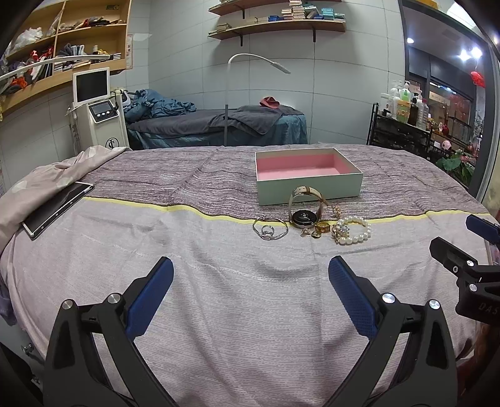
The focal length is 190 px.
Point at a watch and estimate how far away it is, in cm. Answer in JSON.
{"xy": [301, 219], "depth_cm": 29.0}
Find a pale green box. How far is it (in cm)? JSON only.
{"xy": [273, 191], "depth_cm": 32.7}
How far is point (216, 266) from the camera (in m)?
0.212
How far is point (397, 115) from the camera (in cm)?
72.0
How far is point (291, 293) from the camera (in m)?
0.183
